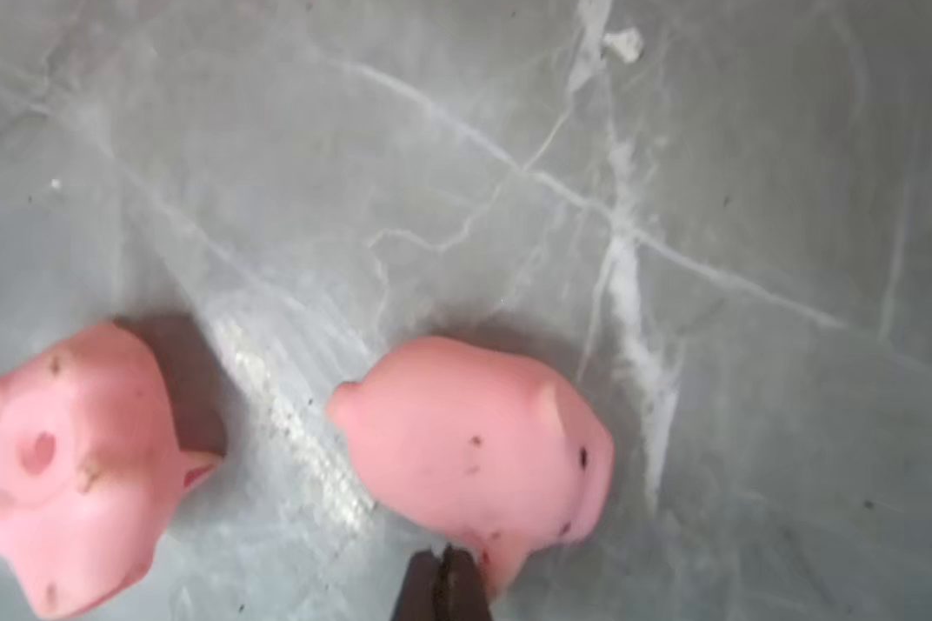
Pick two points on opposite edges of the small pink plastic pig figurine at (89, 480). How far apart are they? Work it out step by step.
Actual size ≈ 4.1 cm
Edges: (16, 370), (148, 569)
Apparent size = √((148 - 16)² + (569 - 370)²) = 239 px
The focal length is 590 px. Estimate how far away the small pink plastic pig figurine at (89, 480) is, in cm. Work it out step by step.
Distance from the camera = focal length · actual size / apparent size = 590 · 4.1 / 239 = 10.1 cm
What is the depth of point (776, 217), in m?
0.113
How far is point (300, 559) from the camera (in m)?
0.122
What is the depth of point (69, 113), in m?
0.132
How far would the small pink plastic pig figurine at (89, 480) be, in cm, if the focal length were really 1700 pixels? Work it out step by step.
Distance from the camera = focal length · actual size / apparent size = 1700 · 4.1 / 239 = 29.2 cm
